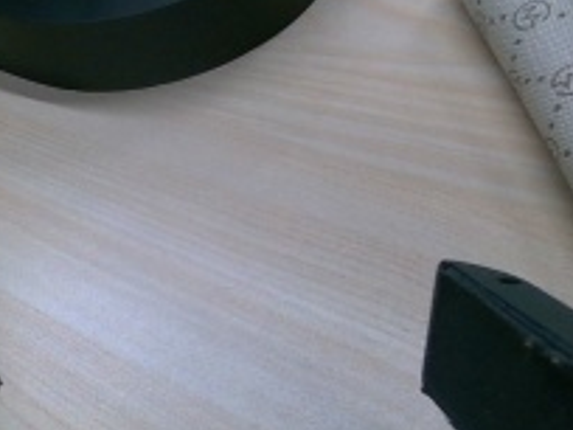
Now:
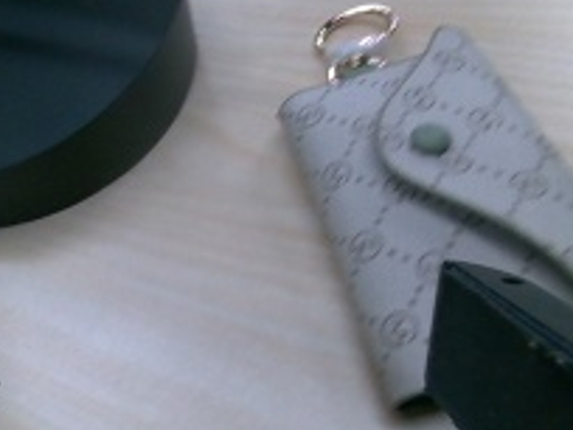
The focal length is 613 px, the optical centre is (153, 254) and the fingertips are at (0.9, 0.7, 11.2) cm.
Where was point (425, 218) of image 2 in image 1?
out of view
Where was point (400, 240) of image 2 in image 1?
out of view
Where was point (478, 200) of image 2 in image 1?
out of view
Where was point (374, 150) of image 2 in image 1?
out of view
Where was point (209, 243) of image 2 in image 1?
[371, 99]
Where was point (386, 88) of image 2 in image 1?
out of view
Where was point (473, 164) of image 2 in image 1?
out of view
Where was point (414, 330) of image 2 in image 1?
out of view
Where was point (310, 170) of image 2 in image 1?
[495, 16]
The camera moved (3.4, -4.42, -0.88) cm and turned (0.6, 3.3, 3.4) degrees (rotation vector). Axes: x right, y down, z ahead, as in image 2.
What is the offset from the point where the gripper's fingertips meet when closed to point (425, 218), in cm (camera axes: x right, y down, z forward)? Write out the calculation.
Same point in image 1: out of view, so can't triangulate
Estimated depth ≈ 15.8 cm
Right of the camera = (x − centre x) × depth ÷ focal length = (425 − 153) × 15.8 ÷ 613 = 7.0 cm
Down from the camera = (y − centre y) × depth ÷ focal length = (218 − 254) × 15.8 ÷ 613 = -0.9 cm
Offset = (right, down, depth) − fingertips = (7.0, -0.9, 15.8) − (0.9, 0.7, 11.2) = (6.1, -1.6, 4.6) cm
If I closed now, would that point be between the fingertips? no
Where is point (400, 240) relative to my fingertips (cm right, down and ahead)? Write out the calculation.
Same point in image 1: out of view, so can't triangulate
Estimated depth ≈ 15.8 cm
Right of the camera = (x − centre x) × depth ÷ focal length = (400 − 153) × 15.8 ÷ 613 = 6.4 cm
Down from the camera = (y − centre y) × depth ÷ focal length = (240 − 254) × 15.8 ÷ 613 = -0.4 cm
Offset = (right, down, depth) − fingertips = (6.4, -0.4, 15.8) − (0.9, 0.7, 11.2) = (5.5, -1.1, 4.6) cm
If I closed now, would that point be between the fingertips? no
